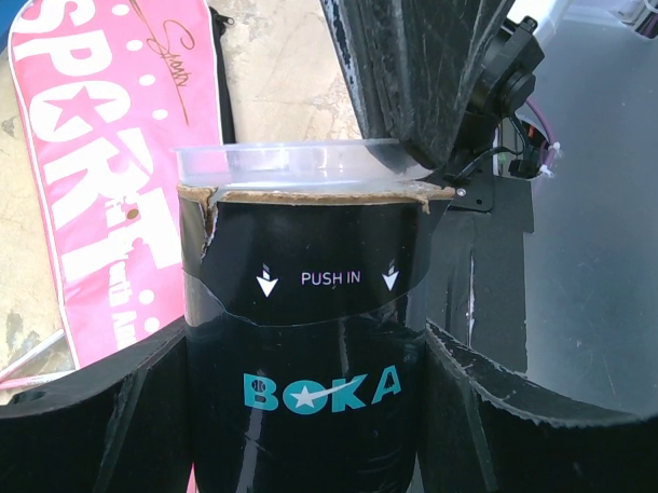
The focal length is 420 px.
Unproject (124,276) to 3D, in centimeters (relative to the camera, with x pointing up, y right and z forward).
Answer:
(-2.5, -16.9, 34.7)

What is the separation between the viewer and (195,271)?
9.4 cm

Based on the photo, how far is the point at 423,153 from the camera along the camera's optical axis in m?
0.081

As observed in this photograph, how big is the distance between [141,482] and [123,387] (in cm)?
2.2

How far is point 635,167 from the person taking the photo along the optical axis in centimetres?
46.7

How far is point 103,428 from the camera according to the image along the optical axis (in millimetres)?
72

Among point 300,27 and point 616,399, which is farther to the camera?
point 300,27

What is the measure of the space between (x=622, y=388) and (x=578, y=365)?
3.9 centimetres

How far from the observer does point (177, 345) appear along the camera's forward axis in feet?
0.349

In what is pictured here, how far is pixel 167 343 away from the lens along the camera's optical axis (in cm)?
10.5

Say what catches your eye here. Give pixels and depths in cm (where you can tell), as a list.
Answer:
- clear cap (299, 164)
- tube (304, 353): 8.9 cm

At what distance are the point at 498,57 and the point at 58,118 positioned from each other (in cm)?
43.6

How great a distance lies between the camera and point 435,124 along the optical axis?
0.080m

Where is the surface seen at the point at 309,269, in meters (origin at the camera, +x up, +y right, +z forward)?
(-0.005, -0.004, 0.085)

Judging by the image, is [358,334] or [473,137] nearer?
[358,334]

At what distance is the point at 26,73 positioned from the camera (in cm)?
47.3

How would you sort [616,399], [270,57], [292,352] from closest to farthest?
1. [292,352]
2. [616,399]
3. [270,57]

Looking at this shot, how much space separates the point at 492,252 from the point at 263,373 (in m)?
0.363
